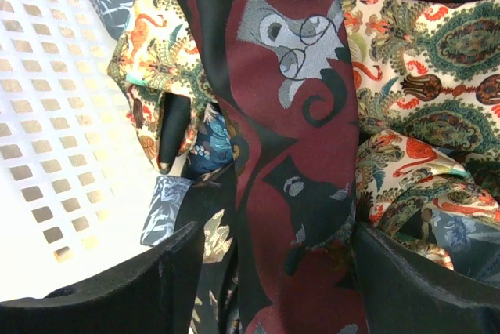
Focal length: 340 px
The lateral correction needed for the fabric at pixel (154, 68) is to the left.
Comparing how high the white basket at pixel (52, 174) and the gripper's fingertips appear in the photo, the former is higher.
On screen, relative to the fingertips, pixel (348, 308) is lower.
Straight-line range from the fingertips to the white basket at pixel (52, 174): 11.3 centimeters.
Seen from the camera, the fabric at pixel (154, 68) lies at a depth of 16.1 centimeters.
